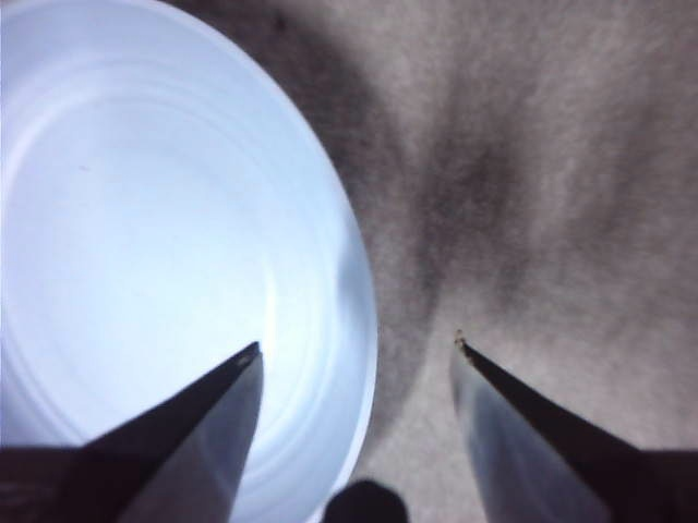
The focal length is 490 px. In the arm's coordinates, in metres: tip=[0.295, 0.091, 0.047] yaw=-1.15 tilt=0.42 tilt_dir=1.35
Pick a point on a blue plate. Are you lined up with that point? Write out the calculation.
Blue plate: at (131, 218)
Where the gripper would land: (380, 358)
Offset right in the picture ≈ -0.100 m
Offset up in the picture ≈ 0.036 m
Picture right, in the arm's axes = (cos(yaw), sin(yaw)) = (cos(-1.15), sin(-1.15)) = (0.408, -0.913)
Picture up, in the arm's axes = (-sin(yaw), cos(yaw)) = (0.913, 0.408)
Move = offset right × picture right + offset up × picture up = -0.100 × (0.408, -0.913) + 0.036 × (0.913, 0.408) = (-0.008, 0.106) m
Target = tip + move = (0.295, 0.091) + (-0.008, 0.106) = (0.287, 0.197) m
Length of the move = √((-0.008)² + 0.106²) = 0.106 m
Lined up (within 0.02 m)? 0.106 ≥ 0.02, so no
